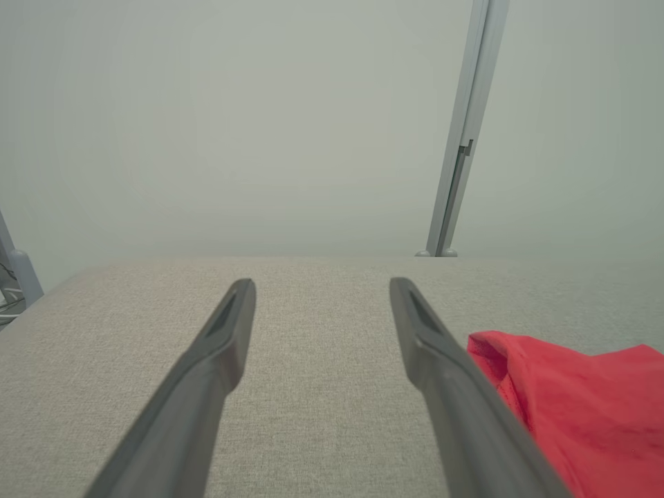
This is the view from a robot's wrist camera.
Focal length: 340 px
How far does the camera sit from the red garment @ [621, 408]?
21.5 centimetres.
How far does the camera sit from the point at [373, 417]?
25.1 centimetres.
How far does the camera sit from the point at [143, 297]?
39.4 centimetres.
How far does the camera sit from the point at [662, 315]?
39.8 centimetres.
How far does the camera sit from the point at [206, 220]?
76.9 centimetres.
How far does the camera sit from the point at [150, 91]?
65.1 centimetres.
